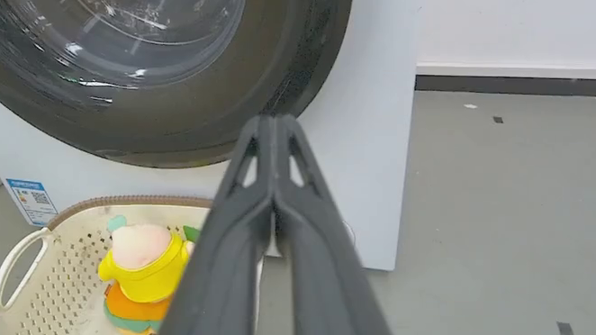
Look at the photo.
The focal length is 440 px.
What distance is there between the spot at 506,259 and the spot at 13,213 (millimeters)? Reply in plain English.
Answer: Taking depth into account, the spot at 506,259 and the spot at 13,213 are 867 millimeters apart.
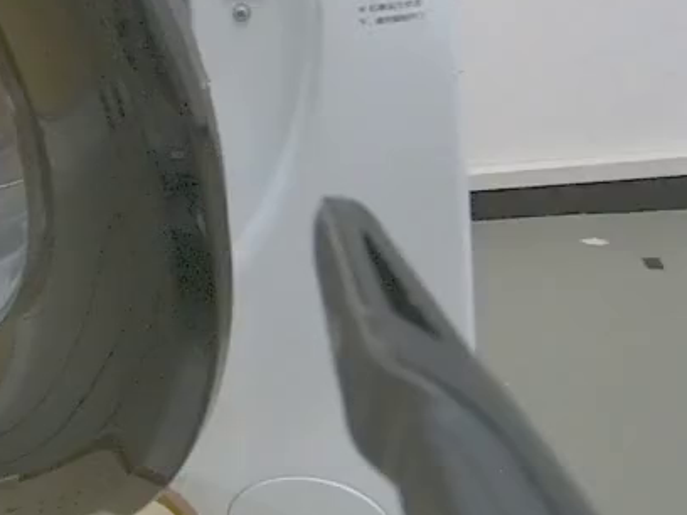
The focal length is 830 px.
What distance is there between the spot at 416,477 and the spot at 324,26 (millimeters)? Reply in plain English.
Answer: Taking depth into account, the spot at 416,477 and the spot at 324,26 are 336 millimeters apart.
